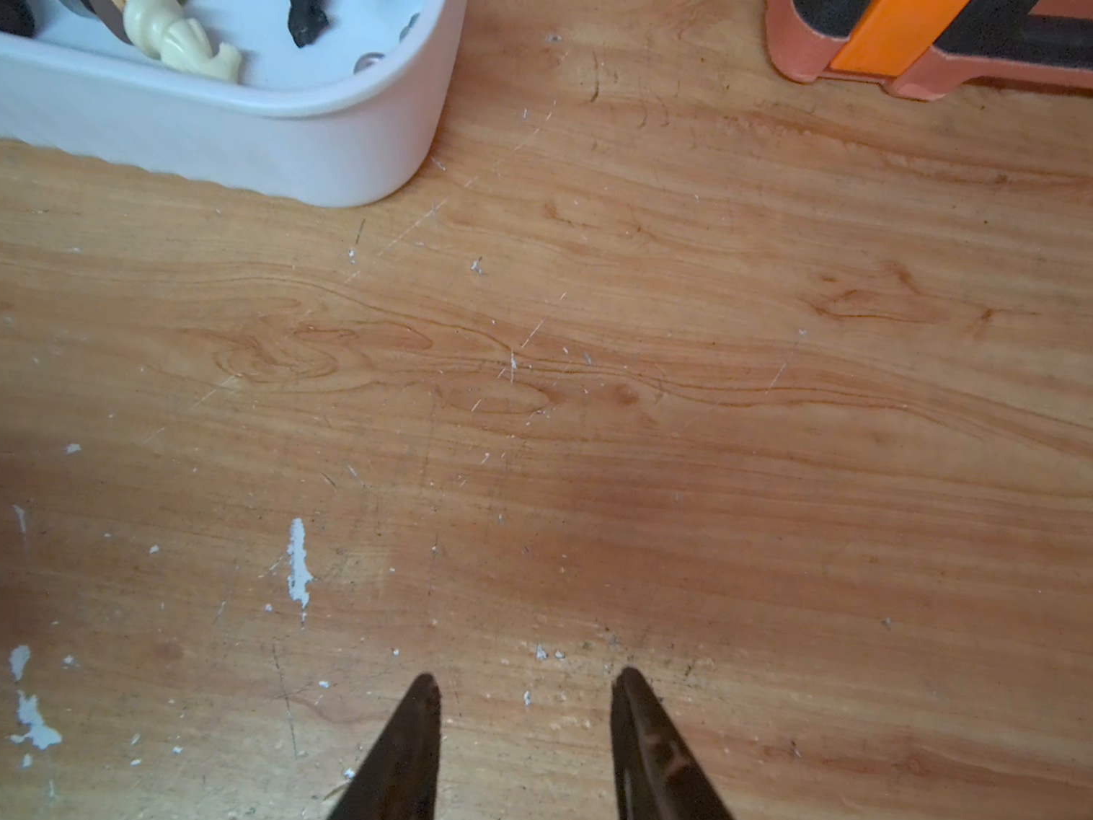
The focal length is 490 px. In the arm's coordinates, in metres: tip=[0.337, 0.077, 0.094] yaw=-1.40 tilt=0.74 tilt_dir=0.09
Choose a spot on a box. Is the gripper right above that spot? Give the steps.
Box: pixel (189, 142)
Going straight down, the gripper lands at: (514, 639)
Error right in the image ≈ -0.117 m
Error up in the image ≈ 0.153 m
Image right, in the arm's axes = (cos(yaw), sin(yaw)) = (cos(-1.40), sin(-1.40)) = (0.170, -0.985)
Image up, in the arm's axes = (-sin(yaw), cos(yaw)) = (0.985, 0.170)
Move = error right × image right + error up × image up = -0.117 × (0.170, -0.985) + 0.153 × (0.985, 0.170) = (0.131, 0.141) m
Goal = tip + move = (0.337, 0.077) + (0.131, 0.141) = (0.468, 0.218) m
Distance to move = √(0.131² + 0.141²) = 0.192 m
Lined up (within 0.02 m)? 0.192 ≥ 0.02, so no
